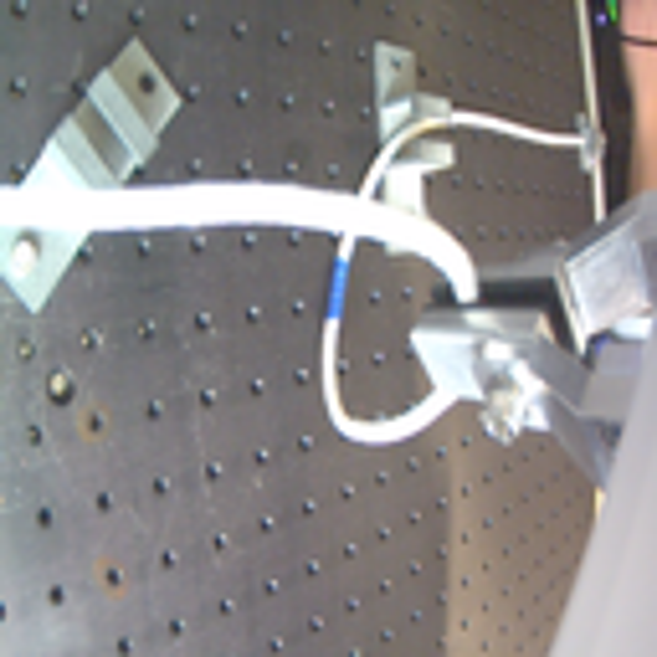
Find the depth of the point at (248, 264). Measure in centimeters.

25

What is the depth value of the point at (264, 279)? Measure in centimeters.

26

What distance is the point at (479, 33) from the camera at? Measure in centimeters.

36

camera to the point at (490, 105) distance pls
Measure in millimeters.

367

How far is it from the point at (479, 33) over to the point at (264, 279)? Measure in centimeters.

22

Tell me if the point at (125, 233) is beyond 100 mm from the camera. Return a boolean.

true

